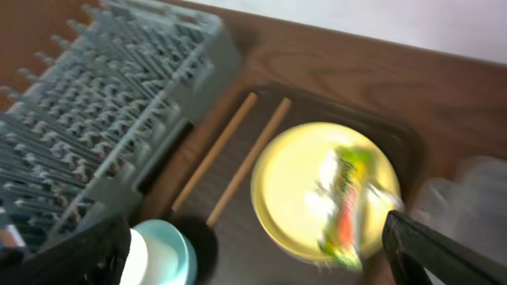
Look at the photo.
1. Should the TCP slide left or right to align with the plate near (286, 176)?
Right, as far as I can tell.
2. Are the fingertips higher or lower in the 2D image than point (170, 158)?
The fingertips are lower in the 2D image.
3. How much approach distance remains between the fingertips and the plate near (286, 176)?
Close to 250 mm.
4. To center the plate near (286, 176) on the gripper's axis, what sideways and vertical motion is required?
It's 50 mm right and 133 mm down.
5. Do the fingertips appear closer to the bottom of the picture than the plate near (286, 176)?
Yes.
